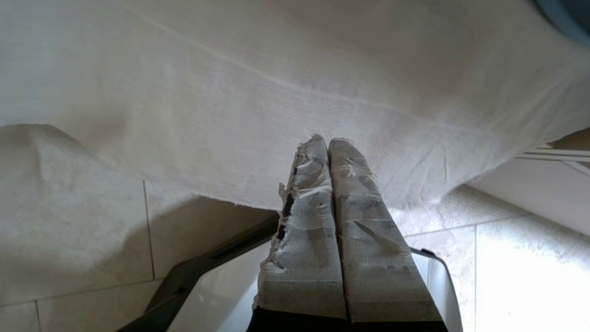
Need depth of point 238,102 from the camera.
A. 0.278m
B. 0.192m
A. 0.278m
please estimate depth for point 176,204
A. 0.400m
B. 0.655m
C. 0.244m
B. 0.655m
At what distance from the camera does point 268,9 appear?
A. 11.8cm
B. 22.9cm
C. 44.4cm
B. 22.9cm
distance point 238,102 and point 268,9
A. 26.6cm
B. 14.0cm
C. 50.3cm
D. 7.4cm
D. 7.4cm
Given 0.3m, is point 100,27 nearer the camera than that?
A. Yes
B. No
A. Yes
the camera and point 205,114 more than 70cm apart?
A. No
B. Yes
A. No
